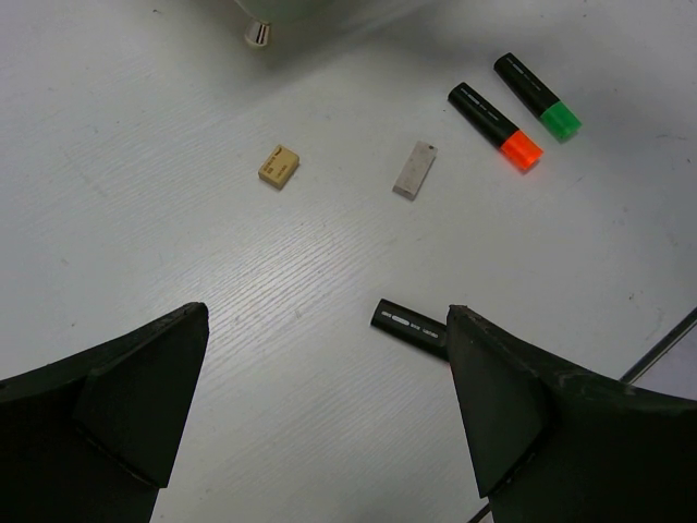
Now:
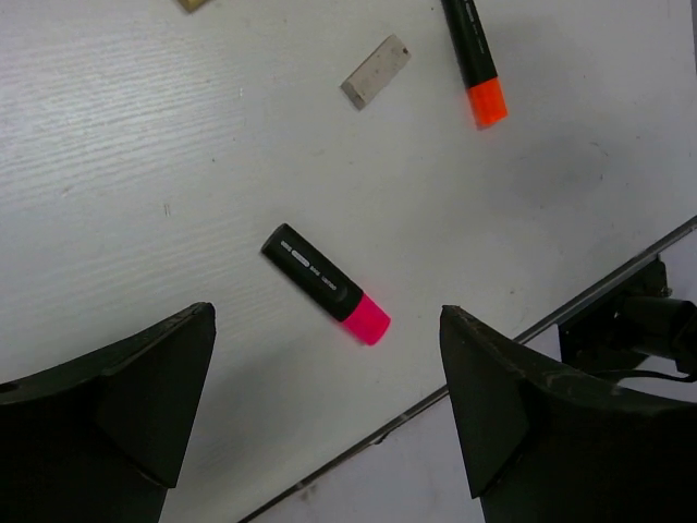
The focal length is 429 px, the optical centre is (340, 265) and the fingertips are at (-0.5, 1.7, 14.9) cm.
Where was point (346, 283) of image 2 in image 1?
[443, 328]
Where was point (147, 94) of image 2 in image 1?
[268, 246]
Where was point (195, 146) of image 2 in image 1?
[305, 267]
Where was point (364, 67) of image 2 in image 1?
[404, 171]
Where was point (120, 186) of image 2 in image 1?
[266, 308]
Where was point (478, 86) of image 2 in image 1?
[506, 143]
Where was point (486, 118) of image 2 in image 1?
[525, 163]
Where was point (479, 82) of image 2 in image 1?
[505, 139]
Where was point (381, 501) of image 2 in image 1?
out of view
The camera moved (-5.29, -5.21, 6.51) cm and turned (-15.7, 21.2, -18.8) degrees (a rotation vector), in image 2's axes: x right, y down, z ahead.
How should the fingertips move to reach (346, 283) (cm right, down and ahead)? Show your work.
In image 1: (443, 328)
Lens distortion: small
Without the rotation = (443, 328) rotated by (15.7, -21.2, 18.8) degrees = (278, 214)
Parallax in y = 214 - 283 = -69 px
Pixels from centre = 214 - 265 = -51 px
Depth = (focal length * move down - pixels from centre * move ahead) / parallax = (429 * (-5.21) - (-51) * 6.51) / (-69) = (-2235.09 - (-332.01)) / (-69) = -1903.08 / (-69) = 27.6 cm
Right of the camera = (x - centre x) * depth / focal length = (346 - 340) * 27.6 / 429 = 0.4 cm
Down from the camera = (y - centre y) * depth / focal length = (283 - 265) * 27.6 / 429 = 1.2 cm
Offset = (right, down, depth) - fingertips = (0.4, 1.2, 27.6) - (-0.5, 1.7, 14.9) = (0.9, -0.5, 12.7) cm
Between the fingers? no
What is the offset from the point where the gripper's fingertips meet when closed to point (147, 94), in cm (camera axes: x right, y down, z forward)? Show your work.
In image 1: (268, 246)
Lens distortion: small
Without the rotation = (268, 246) rotated by (15.7, -21.2, 18.8) degrees = (111, 55)
Parallax in y = 55 - 94 = -39 px
Pixels from centre = 55 - 265 = -210 px
Depth = (focal length * move down - pixels from centre * move ahead) / parallax = (429 * (-5.21) - (-210) * 6.51) / (-39) = (-2235.09 - (-1367.1)) / (-39) = -867.99 / (-39) = 22.3 cm
Right of the camera = (x - centre x) * depth / focal length = (147 - 340) * 22.3 / 429 = -10.0 cm
Down from the camera = (y - centre y) * depth / focal length = (94 - 265) * 22.3 / 429 = -8.9 cm
Offset = (right, down, depth) - fingertips = (-10.0, -8.9, 22.3) - (-0.5, 1.7, 14.9) = (-9.5, -10.6, 7.4) cm
Between the fingers? no
